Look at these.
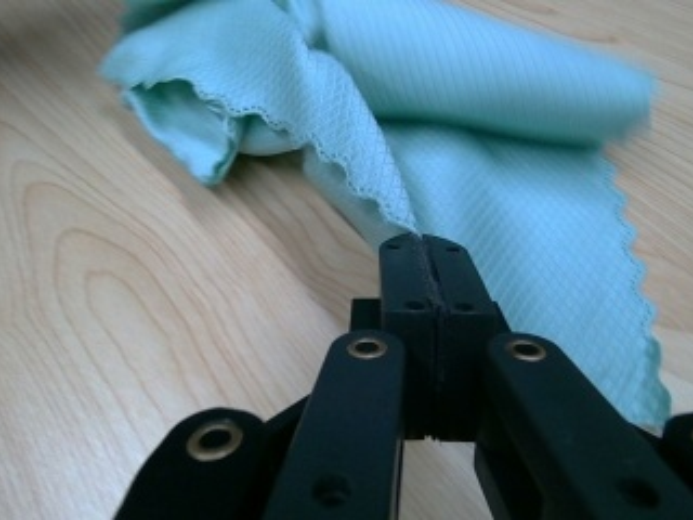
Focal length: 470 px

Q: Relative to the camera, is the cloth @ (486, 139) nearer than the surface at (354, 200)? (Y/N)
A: N
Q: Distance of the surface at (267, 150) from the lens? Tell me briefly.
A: It's roughly 15.7 cm from the lens.
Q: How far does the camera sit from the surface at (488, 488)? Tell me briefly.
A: 7.3 cm or so.
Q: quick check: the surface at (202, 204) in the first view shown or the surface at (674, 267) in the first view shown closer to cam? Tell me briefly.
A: the surface at (674, 267) in the first view shown
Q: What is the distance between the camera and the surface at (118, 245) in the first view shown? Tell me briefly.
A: The surface at (118, 245) in the first view shown sits about 15.4 cm away.
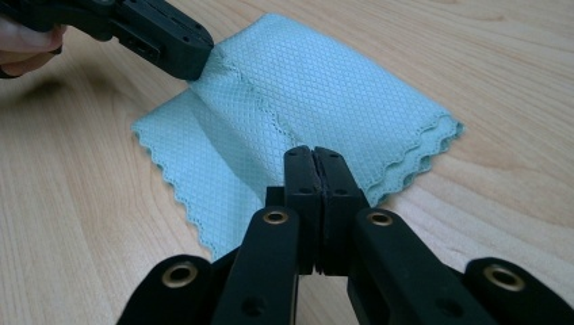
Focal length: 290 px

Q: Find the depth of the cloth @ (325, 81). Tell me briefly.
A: Its depth is about 15.3 cm.
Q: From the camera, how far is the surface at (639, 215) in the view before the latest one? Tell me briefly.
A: I'd say 14.5 cm.
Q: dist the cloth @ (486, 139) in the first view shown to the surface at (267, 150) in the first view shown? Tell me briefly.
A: Straight line: 7.5 cm.
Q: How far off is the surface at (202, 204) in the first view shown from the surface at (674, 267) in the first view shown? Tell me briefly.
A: My estimate is 15.0 cm.
